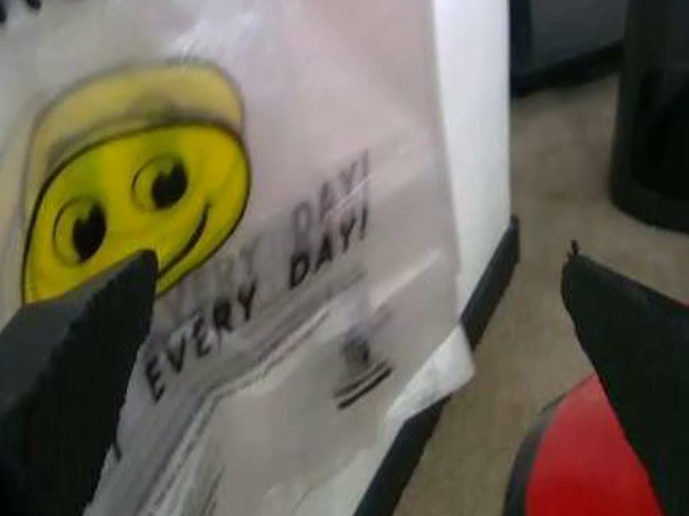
> Along the viewing direction, how far away is the spot at (264, 3)? A rough figure will do. Don't use digits.
twenty-two centimetres
> At what distance from the camera does the spot at (192, 280) appear? A rough figure will do. Don't use digits.
twenty-three centimetres
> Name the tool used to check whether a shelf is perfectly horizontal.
A spirit level
> Depth estimate for the bag near (175, 232), please. A rough figure will do. Don't use digits.
twenty-two centimetres
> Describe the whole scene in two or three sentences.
A translucent plastic bag with a yellow smiley face and black lettering hangs or rests against a white surface with a dark strip along its base. Two dark gripper fingers come in from the left and right edges. Behind them is a beige floor, with a rounded red object at the lower right and a dark object at the upper right.
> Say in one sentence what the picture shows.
The picture shows a gripper's dark fingers in front of a translucent plastic bag printed with a yellow smiley face.
> What is the depth value of the spot at (519, 294)? A rough figure will do. Don't use digits.
sixty-nine centimetres
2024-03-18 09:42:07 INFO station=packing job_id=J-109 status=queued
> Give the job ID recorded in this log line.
The job ID is J-109.
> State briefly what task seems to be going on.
Possibly reaching for a plastic bag
